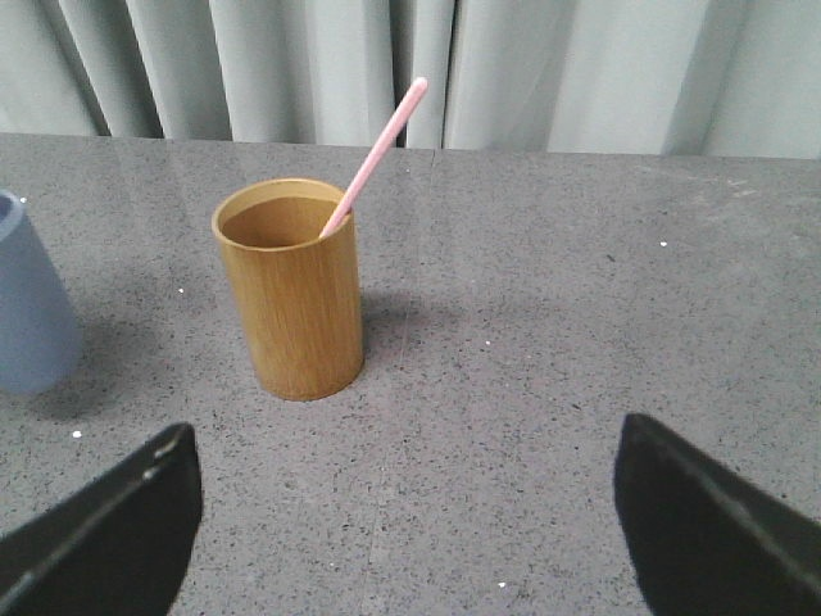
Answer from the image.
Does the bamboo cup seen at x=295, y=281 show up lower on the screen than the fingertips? no
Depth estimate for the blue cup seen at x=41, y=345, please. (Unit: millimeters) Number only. 362
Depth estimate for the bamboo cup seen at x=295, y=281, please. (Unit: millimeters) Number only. 359
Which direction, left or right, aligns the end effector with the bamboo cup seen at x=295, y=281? left
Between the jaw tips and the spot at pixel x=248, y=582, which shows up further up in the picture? the jaw tips
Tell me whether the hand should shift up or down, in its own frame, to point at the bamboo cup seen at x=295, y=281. down
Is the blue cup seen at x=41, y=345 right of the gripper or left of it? left
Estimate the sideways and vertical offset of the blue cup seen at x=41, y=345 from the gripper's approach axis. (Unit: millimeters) 212 left; 84 down
